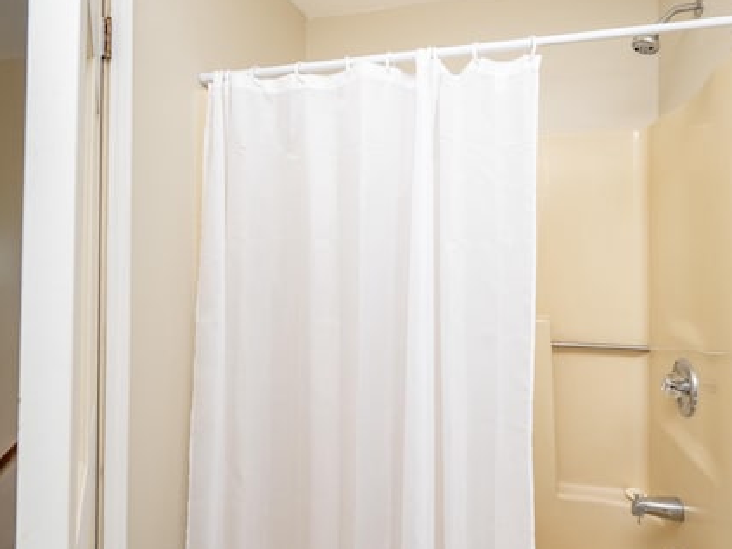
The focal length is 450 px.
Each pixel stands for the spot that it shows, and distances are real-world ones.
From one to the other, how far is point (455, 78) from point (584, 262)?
3.41ft

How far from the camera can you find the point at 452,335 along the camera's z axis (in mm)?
1067

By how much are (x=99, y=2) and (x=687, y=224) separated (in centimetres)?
162

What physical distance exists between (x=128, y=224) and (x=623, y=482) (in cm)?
190

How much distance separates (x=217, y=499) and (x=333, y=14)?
6.54 feet

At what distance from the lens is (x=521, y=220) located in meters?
1.02

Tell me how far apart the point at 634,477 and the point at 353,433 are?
1221mm

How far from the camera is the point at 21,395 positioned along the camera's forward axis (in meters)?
0.44

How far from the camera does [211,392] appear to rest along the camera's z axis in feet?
4.17

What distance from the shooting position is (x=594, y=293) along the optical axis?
1738mm

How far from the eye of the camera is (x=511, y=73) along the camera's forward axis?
1.03 meters

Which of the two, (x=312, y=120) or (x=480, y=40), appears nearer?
(x=312, y=120)

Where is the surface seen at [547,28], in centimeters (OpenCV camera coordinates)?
(76, -103, 176)

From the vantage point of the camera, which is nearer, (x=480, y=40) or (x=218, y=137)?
(x=218, y=137)

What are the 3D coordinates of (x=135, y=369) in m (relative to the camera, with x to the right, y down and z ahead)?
(-0.56, 0.23, 1.16)

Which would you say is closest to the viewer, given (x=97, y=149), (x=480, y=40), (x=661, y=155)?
(x=97, y=149)

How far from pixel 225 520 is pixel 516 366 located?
888 millimetres

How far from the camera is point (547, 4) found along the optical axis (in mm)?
1752

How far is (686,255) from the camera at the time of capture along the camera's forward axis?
4.26 ft

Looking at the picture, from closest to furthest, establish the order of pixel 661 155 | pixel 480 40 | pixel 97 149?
1. pixel 97 149
2. pixel 661 155
3. pixel 480 40

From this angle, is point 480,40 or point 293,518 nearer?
point 293,518

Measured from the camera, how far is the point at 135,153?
114cm

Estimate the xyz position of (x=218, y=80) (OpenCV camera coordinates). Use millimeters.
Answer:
(-414, -555, 1283)
